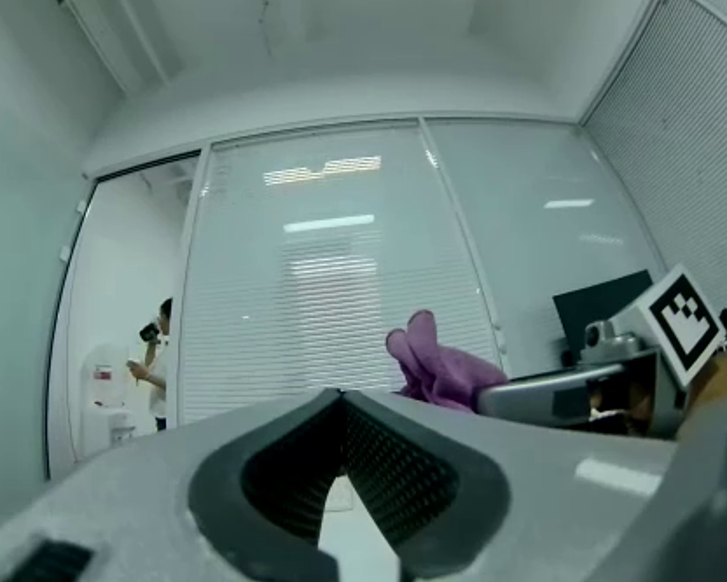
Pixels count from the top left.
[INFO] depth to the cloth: 0.6 feet
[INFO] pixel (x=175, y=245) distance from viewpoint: 4.0 feet
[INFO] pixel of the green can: not visible
